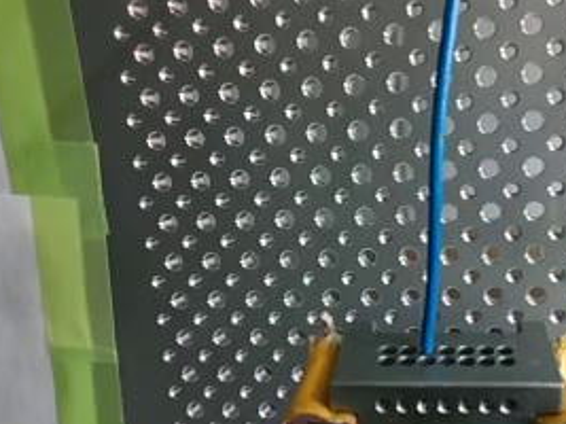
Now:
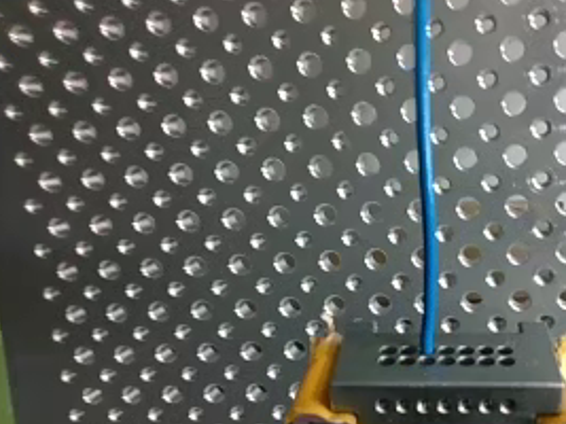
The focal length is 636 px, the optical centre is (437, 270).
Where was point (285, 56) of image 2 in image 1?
[333, 77]
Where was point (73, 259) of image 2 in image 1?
[142, 252]
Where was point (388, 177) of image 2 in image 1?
[421, 184]
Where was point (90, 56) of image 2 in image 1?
[163, 75]
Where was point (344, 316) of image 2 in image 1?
[376, 309]
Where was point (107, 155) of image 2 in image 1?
[175, 161]
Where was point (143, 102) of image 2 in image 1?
[208, 116]
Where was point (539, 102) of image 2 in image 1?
[555, 120]
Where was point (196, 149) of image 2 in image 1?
[253, 157]
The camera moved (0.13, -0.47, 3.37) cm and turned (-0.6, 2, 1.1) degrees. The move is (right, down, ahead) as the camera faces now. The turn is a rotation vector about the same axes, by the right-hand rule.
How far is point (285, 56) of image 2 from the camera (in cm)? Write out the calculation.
In image 1: (333, 77)
Lens distortion: small
Corrected for the turn = (333, 77) rotated by (0.6, -2, -1.1) degrees = (306, 71)
Parallax in x = 306 - 285 = 21 px
Pixels from centre = 306 - 437 = -131 px
Depth = (focal length × move right - pixels from centre × move ahead) / parallax = (636 × 0.13 - (-131) × 3.37) / 21 = (82.68 - (-441.47)) / 21 = 524.15 / 21 = 25.0 cm
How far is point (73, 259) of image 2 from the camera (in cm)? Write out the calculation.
In image 1: (142, 252)
Lens distortion: small
Corrected for the turn = (142, 252) rotated by (0.6, -2, -1.1) degrees = (114, 251)
Parallax in x = 114 - 73 = 41 px
Pixels from centre = 114 - 437 = -323 px
Depth = (focal length × move right - pixels from centre × move ahead) / parallax = (636 × 0.13 - (-323) × 3.37) / 41 = (82.68 - (-1088.51)) / 41 = 1171.19 / 41 = 28.6 cm
